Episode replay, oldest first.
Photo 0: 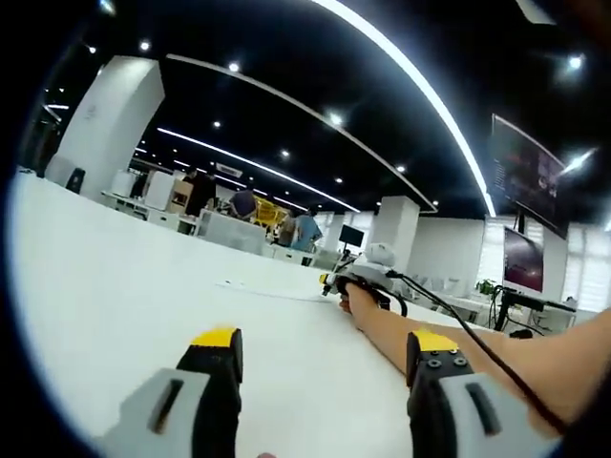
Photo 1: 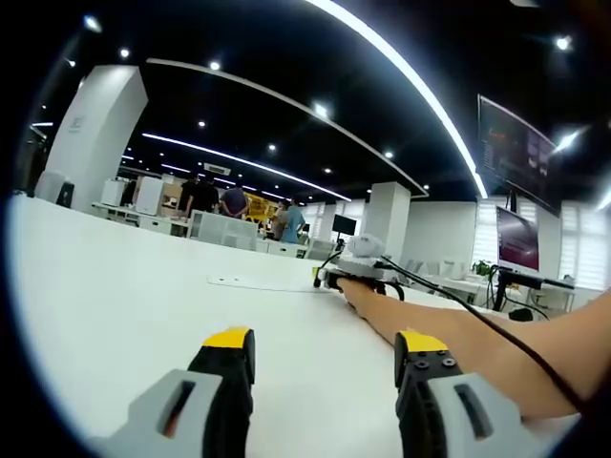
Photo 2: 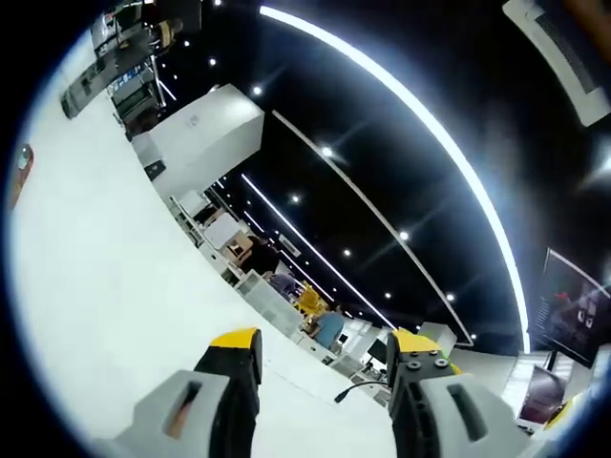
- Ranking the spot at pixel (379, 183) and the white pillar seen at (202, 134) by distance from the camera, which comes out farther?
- the spot at pixel (379, 183)
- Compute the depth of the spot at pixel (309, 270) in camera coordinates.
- 5.71 m
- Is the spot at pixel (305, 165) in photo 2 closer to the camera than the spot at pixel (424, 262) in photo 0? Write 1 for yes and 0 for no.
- 1
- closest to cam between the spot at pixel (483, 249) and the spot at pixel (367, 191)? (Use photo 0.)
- the spot at pixel (483, 249)
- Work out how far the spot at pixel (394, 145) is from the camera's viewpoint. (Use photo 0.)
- 3.09 m
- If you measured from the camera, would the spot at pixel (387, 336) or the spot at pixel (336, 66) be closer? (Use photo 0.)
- the spot at pixel (387, 336)
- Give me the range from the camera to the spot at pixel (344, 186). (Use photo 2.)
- 3.33 m
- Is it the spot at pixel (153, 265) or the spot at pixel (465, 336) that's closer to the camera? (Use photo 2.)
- the spot at pixel (153, 265)
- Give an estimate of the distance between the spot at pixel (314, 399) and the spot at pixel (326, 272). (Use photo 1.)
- 0.31 m
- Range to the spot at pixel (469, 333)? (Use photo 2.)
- 3.26 m
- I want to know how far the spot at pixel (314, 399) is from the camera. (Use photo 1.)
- 0.12 m
